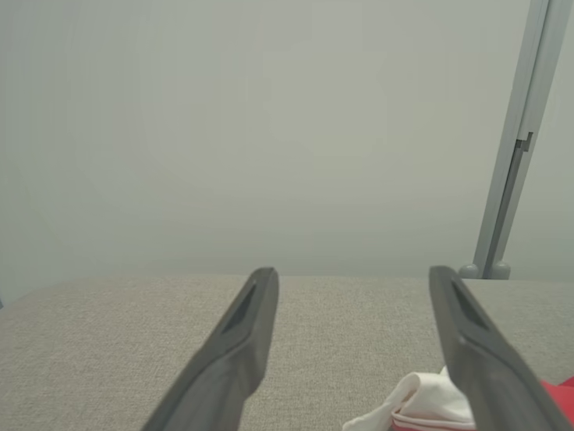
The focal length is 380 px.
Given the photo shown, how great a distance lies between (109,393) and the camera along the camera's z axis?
29.0 cm

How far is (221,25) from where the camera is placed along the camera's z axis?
2.051ft

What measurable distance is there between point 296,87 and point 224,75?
0.114m

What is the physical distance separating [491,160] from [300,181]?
13.63 inches

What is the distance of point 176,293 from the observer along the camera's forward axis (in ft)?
1.420

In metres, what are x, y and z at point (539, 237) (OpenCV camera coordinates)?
(0.505, 0.041, 0.691)

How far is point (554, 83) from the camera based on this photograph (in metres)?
0.591

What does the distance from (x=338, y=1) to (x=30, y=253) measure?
2.361 feet

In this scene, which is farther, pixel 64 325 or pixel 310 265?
pixel 310 265

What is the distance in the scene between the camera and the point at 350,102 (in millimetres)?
640

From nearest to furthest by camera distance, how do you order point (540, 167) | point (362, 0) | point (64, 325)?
point (64, 325) → point (362, 0) → point (540, 167)

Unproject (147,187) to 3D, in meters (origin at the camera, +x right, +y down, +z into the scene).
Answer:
(-0.239, -0.048, 0.735)

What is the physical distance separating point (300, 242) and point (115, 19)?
0.449 m

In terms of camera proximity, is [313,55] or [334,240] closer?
[313,55]

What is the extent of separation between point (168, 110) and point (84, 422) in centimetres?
51.7

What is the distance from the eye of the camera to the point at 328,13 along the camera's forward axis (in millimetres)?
599

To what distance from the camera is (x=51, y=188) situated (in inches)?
29.75

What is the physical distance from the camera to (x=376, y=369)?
0.936 feet

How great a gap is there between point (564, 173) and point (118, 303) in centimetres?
74.0

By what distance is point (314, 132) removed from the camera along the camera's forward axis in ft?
2.183

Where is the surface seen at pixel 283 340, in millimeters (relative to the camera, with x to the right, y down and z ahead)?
(-3, 109, 331)

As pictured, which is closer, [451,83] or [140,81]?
[451,83]

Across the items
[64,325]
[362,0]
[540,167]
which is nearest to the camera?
[64,325]
